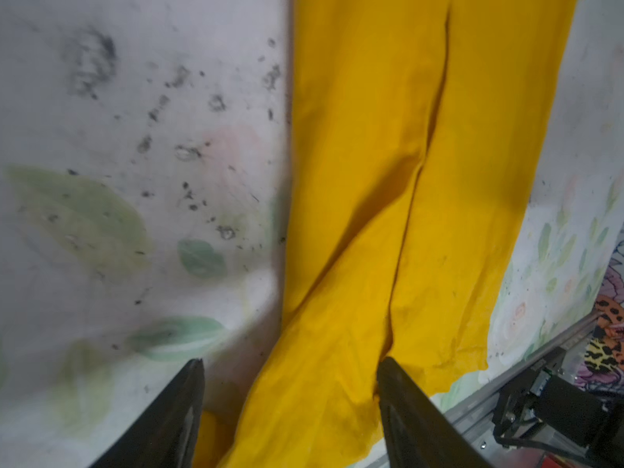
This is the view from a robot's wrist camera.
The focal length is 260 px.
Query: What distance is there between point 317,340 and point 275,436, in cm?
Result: 4.4
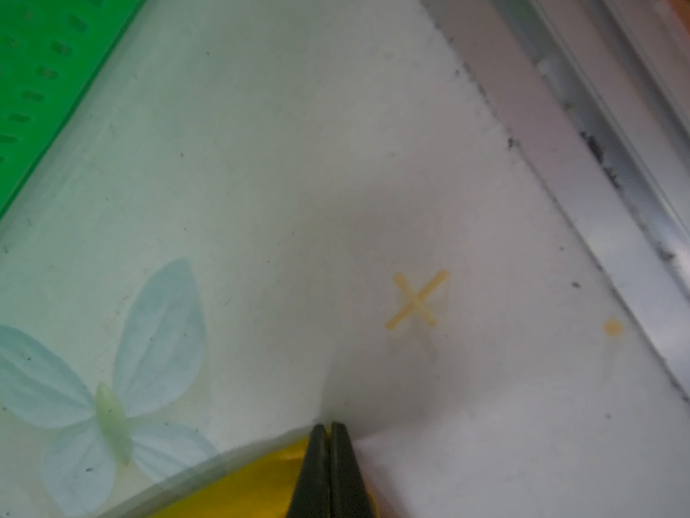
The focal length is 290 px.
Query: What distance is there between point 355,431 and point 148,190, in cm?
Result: 10.3
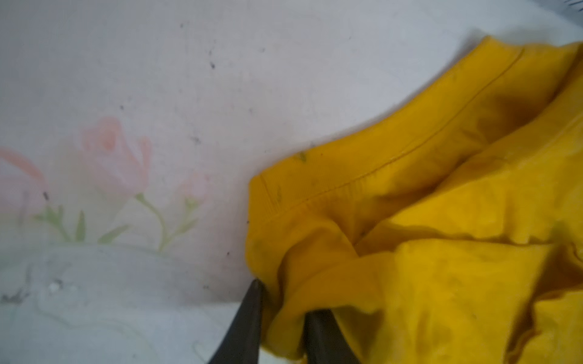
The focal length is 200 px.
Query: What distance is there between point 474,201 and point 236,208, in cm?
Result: 12.2
